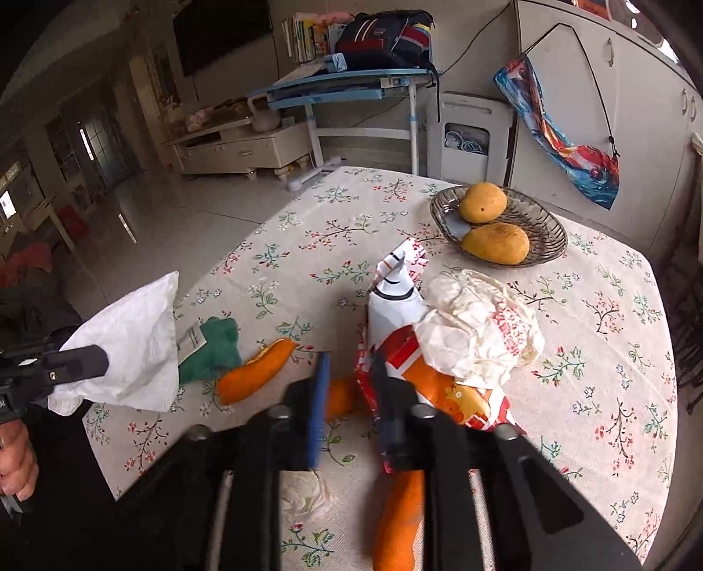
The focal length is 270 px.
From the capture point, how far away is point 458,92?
91.7 centimetres

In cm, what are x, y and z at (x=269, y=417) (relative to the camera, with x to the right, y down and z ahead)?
(-2.5, 3.7, 7.4)

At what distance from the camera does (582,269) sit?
199 mm

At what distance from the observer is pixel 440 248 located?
0.242 metres

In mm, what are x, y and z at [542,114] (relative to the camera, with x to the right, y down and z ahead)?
(674, -637, 607)

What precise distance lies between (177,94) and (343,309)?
10.314 ft

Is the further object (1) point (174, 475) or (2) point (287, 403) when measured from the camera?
(2) point (287, 403)

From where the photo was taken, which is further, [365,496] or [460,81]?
[460,81]

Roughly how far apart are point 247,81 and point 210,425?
212.8 centimetres

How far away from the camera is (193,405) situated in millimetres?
162

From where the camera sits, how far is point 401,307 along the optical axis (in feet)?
0.447

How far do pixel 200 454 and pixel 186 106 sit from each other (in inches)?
118.95

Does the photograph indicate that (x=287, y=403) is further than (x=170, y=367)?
No

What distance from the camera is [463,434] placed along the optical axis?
6.7cm

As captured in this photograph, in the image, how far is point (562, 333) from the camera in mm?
164

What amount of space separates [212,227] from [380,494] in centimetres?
141.1

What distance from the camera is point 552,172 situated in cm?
76.4

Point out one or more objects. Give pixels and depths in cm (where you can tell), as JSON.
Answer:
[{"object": "blue-and-white metal desk", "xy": [351, 88], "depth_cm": 78.8}, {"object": "cream floral tablecloth", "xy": [615, 317]}, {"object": "low cream drawer cabinet", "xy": [237, 150], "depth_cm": 141.7}]
